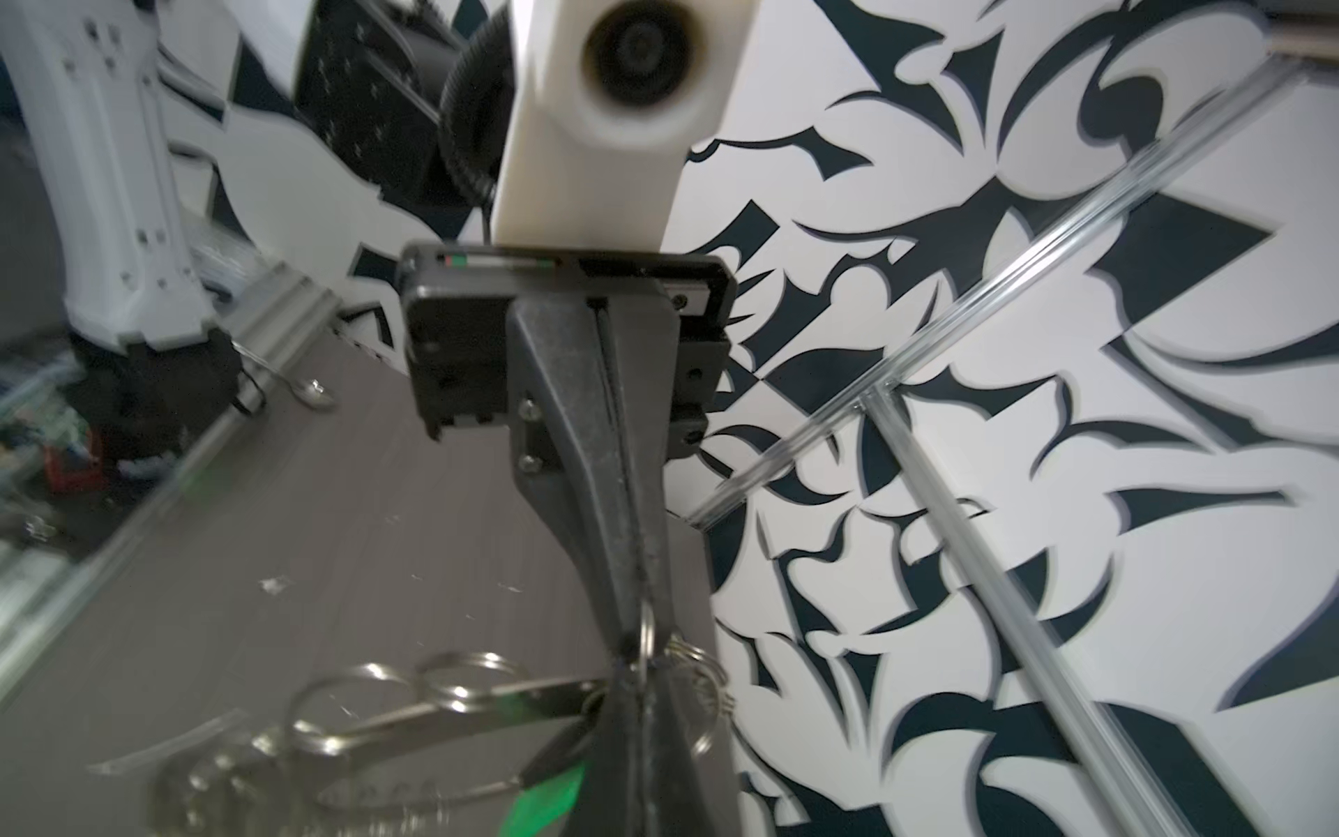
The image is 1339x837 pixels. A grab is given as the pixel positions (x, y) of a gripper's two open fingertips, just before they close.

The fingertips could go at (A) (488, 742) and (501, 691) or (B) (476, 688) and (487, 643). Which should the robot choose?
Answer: B

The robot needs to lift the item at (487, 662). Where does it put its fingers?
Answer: [[495, 688], [497, 646]]

